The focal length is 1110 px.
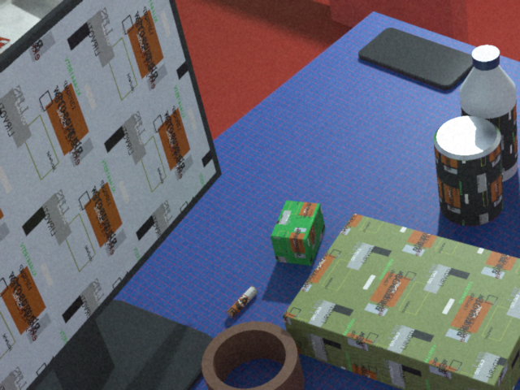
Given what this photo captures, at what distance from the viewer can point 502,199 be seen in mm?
1279

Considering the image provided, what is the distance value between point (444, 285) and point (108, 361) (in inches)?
14.45

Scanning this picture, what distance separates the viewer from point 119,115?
1.088 m

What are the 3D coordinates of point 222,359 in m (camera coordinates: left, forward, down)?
(0.040, 1.166, 0.173)

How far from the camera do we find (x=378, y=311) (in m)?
1.135

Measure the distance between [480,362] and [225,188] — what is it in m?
0.458

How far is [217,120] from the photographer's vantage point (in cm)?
289.8

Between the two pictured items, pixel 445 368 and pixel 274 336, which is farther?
pixel 274 336

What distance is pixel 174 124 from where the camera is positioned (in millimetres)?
1168

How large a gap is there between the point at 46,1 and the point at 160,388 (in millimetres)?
1621

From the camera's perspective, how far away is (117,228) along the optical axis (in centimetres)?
113.1

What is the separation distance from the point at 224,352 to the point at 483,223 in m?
0.341

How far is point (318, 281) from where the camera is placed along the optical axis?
46.48 inches

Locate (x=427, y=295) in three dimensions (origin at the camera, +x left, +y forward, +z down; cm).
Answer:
(-17.2, 113.9, 10.3)

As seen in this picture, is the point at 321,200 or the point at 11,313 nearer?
the point at 11,313

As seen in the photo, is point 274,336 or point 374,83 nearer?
point 274,336

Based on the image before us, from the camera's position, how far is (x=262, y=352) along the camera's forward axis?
3.888 feet
